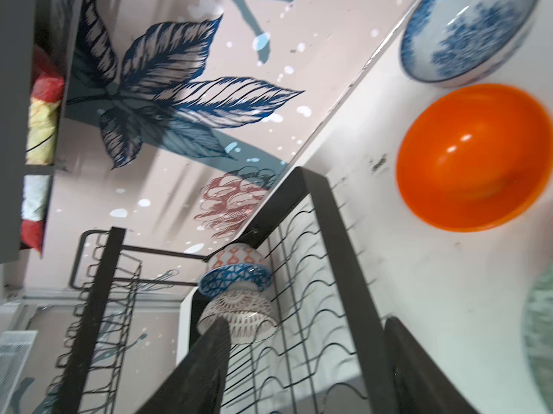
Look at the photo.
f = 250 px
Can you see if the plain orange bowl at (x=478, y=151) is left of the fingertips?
No
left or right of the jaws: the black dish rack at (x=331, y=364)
right
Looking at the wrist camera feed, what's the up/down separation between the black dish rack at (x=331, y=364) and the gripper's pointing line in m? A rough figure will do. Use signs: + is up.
-0.21
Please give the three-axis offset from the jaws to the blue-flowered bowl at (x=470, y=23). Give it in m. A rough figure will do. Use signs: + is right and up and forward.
[0.17, 0.11, 0.25]
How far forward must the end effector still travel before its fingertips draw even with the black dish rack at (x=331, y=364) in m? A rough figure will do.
0.11
